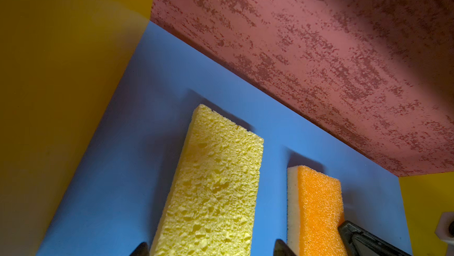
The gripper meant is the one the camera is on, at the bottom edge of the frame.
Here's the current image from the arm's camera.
Question: Would a 50 millimetres advance of the TCP along its approach vector fall short of the yellow sponge at pixel column 202, row 242?
(A) Yes
(B) No
Answer: (B) No

Question: Say whether the blue board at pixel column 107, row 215 is left of the gripper.
(A) No
(B) Yes
Answer: (B) Yes

Question: Along the gripper's forward direction, how far do the fingertips have left to the blue board?
(A) 43 millimetres
(B) 27 millimetres
Answer: (B) 27 millimetres

Question: does the gripper's pointing line pass within 40 millimetres of the yellow sponge at pixel column 202, row 242
(A) Yes
(B) No
Answer: (A) Yes

